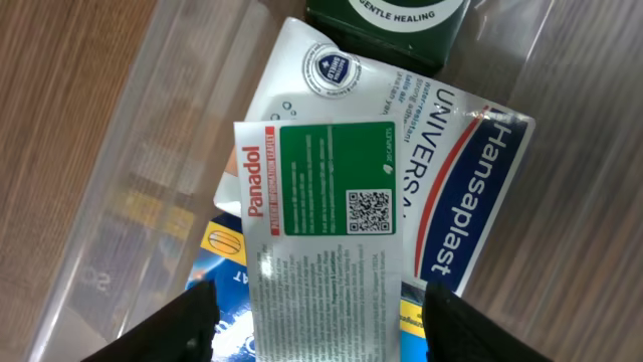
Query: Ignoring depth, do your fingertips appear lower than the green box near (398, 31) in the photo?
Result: Yes.
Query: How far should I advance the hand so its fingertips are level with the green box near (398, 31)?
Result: 0.077 m.
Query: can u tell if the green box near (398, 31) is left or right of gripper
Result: Right.
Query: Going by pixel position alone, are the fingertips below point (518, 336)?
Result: No.
